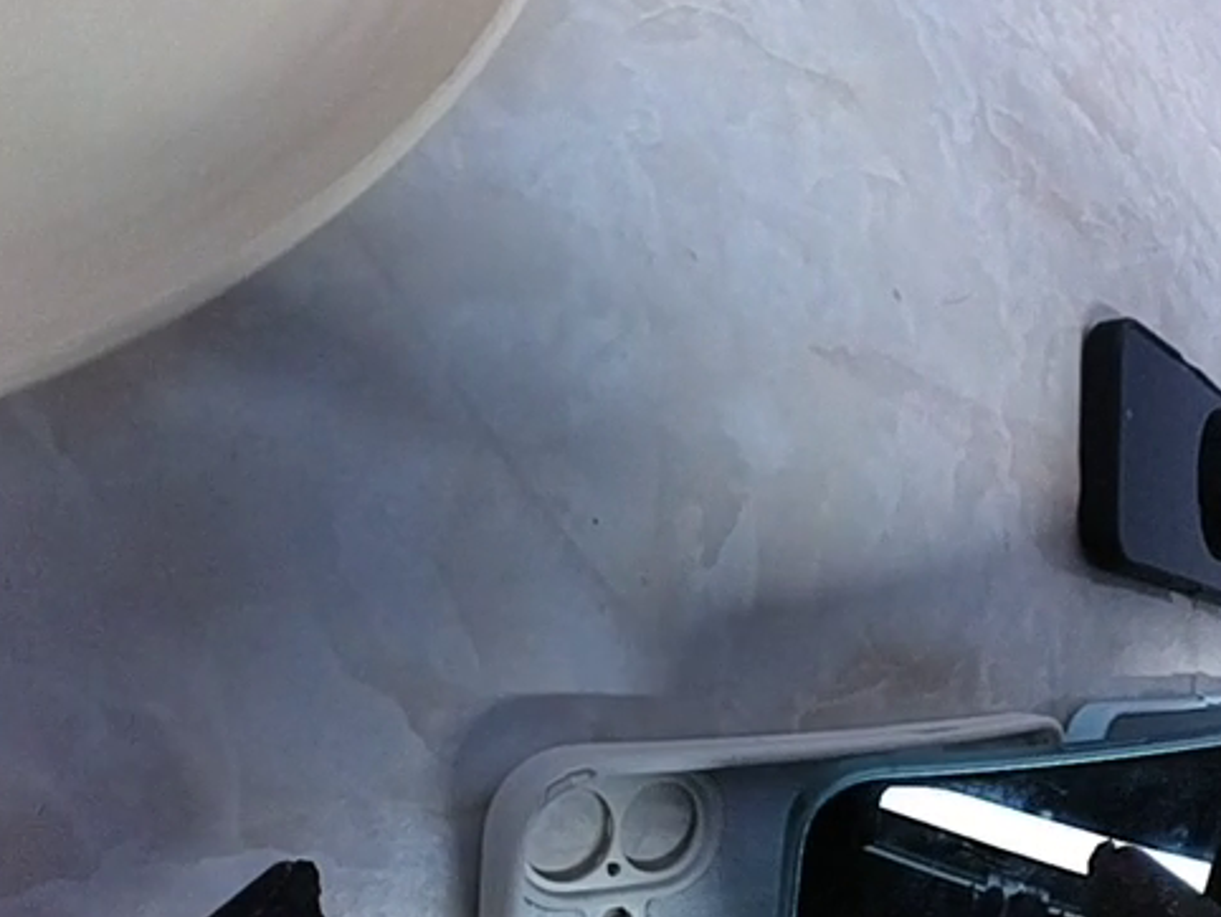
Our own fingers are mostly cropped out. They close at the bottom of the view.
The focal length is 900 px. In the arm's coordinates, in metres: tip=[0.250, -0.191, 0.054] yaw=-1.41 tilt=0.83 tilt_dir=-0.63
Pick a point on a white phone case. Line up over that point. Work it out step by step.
White phone case: pixel (632, 852)
Going straight down, the gripper lands at: (523, 823)
Offset right in the image ~ 0.021 m
Offset up in the image ~ -0.009 m
Image right, in the arm's axes = (cos(yaw), sin(yaw)) = (cos(-1.41), sin(-1.41)) = (0.160, -0.987)
Image up, in the arm's axes = (-sin(yaw), cos(yaw)) = (0.987, 0.160)
Move = offset right * image right + offset up * image up = 0.021 * (0.160, -0.987) + (-0.009) * (0.987, 0.160) = (-0.006, -0.022) m
Target = tip + move = (0.250, -0.191) + (-0.006, -0.022) = (0.244, -0.213) m
Length of the move = sqrt((-0.006)**2 + (-0.022)**2) = 0.023 m
Lined up already (within 0.02 m)? 0.023 >= 0.02, so no
